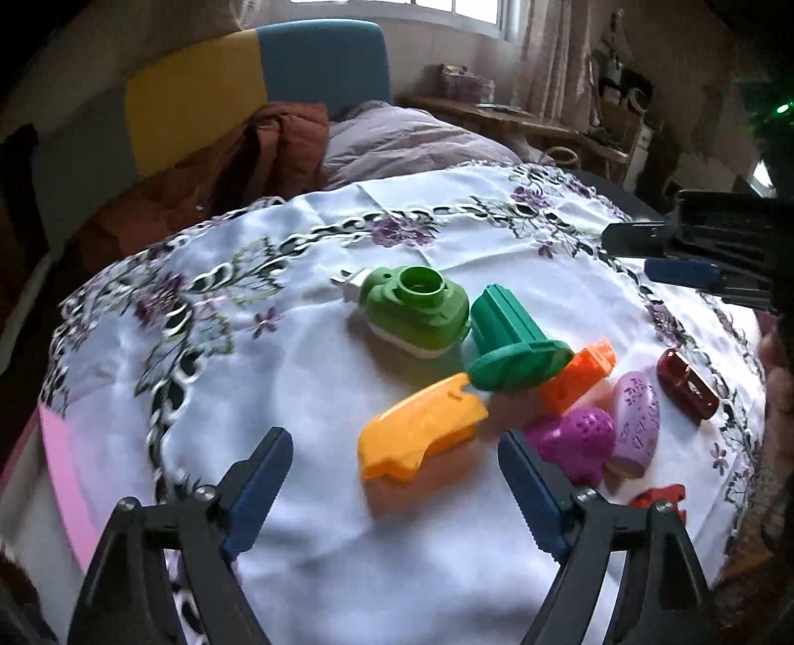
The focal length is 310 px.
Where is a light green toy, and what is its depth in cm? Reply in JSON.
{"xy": [412, 307], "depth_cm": 16.4}
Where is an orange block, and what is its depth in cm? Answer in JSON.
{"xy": [594, 363], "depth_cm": 13.6}
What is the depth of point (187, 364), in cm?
16.8
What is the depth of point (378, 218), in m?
0.28
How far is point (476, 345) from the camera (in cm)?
18.7
